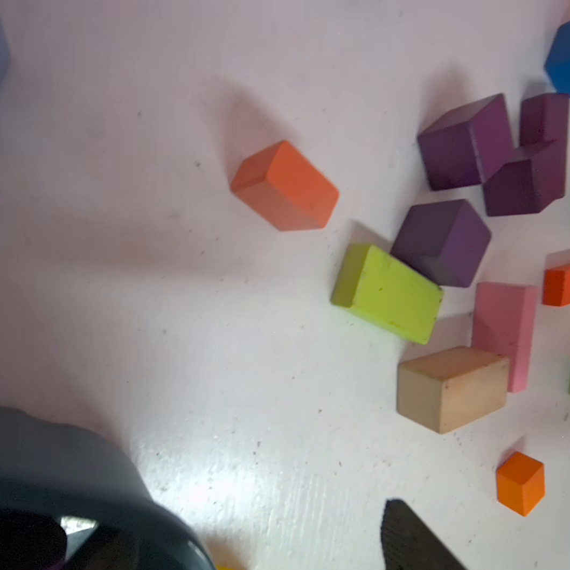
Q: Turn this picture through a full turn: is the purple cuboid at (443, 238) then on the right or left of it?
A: right
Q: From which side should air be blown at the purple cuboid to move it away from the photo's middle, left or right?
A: left
